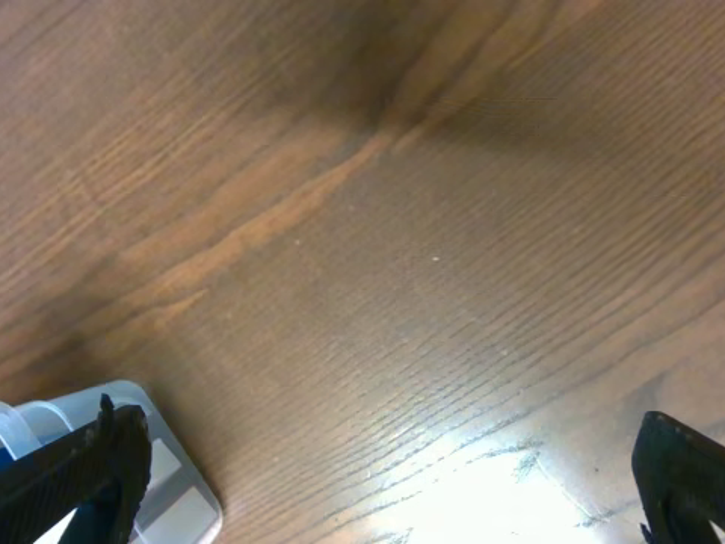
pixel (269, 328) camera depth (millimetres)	293
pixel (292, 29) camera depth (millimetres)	285
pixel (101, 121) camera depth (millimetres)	311
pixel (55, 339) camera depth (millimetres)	321
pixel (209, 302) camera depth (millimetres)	300
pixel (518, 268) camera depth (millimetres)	263
